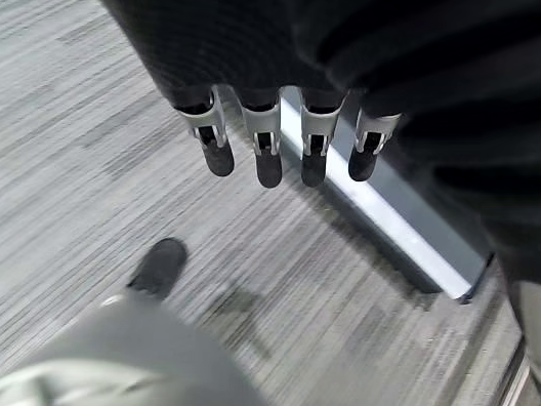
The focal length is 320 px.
Operator: what depth is point column 273, row 295 at
Give it in m.
Robot: 0.554
Operator: the depth at point column 305, row 261, in m?
Robot: 0.580
Operator: Of point column 6, row 347 and point column 7, row 105, which sits deeper in the scene?
Robot: point column 7, row 105
Operator: Distance of point column 99, row 155 from the lens, in m?
Robot: 0.576
Operator: Compute the norm of the vector from point column 14, row 188 to point column 7, row 105. Give it in m.
Robot: 0.148
